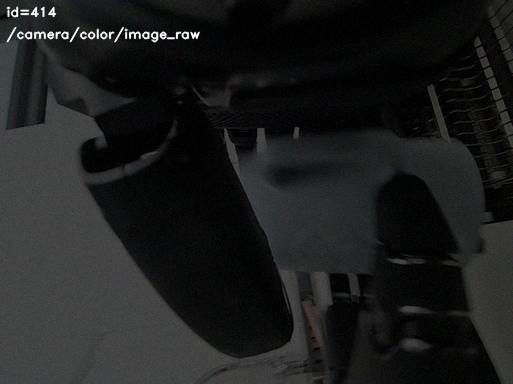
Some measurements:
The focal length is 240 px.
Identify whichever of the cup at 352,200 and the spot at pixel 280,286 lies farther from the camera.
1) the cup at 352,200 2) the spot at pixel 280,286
1) the cup at 352,200
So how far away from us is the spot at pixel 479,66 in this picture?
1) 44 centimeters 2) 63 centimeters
1) 44 centimeters
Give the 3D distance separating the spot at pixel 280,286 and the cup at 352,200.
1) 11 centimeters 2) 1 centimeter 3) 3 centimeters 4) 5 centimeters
4) 5 centimeters
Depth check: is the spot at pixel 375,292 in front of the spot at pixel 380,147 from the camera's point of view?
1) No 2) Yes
2) Yes
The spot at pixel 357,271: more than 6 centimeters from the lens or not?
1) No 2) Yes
2) Yes
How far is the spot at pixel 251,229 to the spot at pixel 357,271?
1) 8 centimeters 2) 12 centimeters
1) 8 centimeters
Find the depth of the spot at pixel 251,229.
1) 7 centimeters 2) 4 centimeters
1) 7 centimeters
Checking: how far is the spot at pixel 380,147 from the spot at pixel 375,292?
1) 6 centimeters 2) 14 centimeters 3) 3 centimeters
1) 6 centimeters
